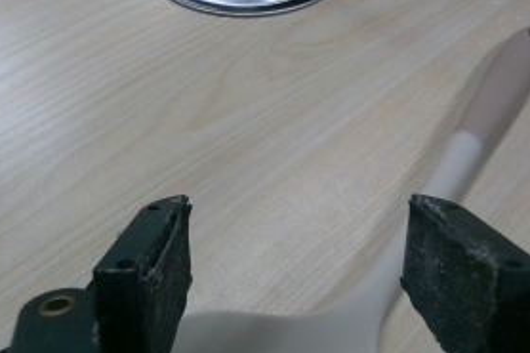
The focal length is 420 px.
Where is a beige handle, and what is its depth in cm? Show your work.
Location: (496, 103)
Edge pixels: (487, 73), (526, 92)
Size in pixels = √((526 − 487)² + (92 − 73)²) = 43 px
True size ≈ 2.5 cm
Depth = focal length × true size ÷ size in pixels = 420 × 2.5 ÷ 43 = 24.4 cm
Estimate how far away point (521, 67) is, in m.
0.25
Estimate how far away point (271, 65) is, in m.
0.25
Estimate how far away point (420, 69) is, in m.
0.25
